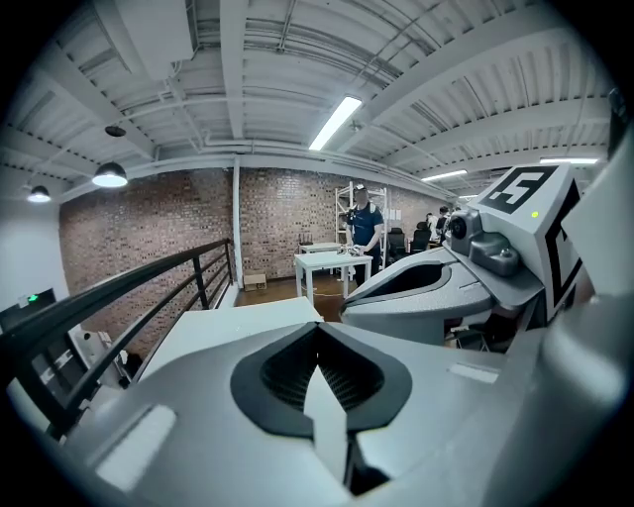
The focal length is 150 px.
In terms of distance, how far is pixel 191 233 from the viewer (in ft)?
7.733

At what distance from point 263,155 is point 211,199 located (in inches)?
51.77

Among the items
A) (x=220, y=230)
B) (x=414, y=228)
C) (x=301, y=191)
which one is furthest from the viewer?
(x=414, y=228)

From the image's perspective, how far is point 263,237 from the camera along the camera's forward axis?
2.879m

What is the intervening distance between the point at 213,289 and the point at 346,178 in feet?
12.517

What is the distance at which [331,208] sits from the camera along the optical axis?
11.014 feet

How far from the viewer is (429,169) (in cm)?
371.1

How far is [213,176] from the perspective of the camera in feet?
7.798

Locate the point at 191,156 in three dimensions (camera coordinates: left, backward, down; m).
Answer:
(2.272, -1.998, -1.714)

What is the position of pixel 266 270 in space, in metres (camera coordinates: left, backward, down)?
(1.011, -2.982, 0.419)

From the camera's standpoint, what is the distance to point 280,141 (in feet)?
8.521

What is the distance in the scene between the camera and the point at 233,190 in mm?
2467

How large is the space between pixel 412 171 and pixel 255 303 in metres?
5.732

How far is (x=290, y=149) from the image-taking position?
243.3 centimetres

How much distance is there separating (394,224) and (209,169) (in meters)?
4.827

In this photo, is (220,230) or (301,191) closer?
(220,230)

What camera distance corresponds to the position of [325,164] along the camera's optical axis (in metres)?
3.126

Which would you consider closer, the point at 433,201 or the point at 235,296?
the point at 235,296

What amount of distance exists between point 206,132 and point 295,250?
2804mm

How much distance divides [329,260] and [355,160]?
2.643 meters

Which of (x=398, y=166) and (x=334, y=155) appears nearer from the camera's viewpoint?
(x=334, y=155)

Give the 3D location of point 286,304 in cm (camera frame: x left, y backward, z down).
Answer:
(14.0, -68.3, 25.8)

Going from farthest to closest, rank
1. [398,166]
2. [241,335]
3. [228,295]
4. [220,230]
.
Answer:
[398,166], [220,230], [228,295], [241,335]
